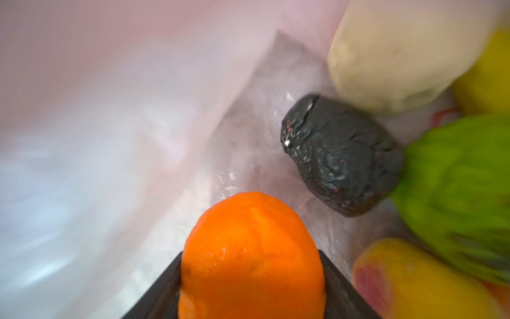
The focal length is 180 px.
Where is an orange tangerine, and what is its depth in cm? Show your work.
Pixel: (248, 234)
Opposite edges: (182, 255), (319, 255)
Size in the image = 319 - 182 = 137 px
Actual size ~ 6.0 cm
Distance from the camera = focal length * actual size / size in the image = 180 * 6.0 / 137 = 7.9 cm
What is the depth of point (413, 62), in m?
0.086
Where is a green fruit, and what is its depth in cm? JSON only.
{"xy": [455, 193], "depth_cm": 8.0}
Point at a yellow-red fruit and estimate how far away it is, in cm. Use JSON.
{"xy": [408, 276], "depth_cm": 9.3}
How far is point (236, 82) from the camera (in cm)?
15.7
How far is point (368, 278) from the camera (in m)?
0.109
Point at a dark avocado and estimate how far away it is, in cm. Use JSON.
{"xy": [339, 160], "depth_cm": 9.4}
